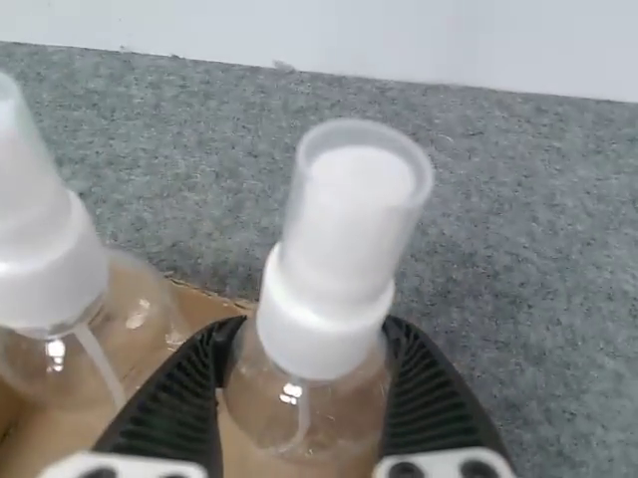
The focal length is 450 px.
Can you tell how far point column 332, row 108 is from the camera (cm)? 29.5 centimetres
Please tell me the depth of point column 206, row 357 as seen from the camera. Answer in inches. 4.1 inches
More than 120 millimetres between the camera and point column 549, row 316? yep
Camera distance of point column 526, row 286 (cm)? 23.6 centimetres
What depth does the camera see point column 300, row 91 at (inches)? 11.8 inches
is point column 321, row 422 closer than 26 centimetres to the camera yep
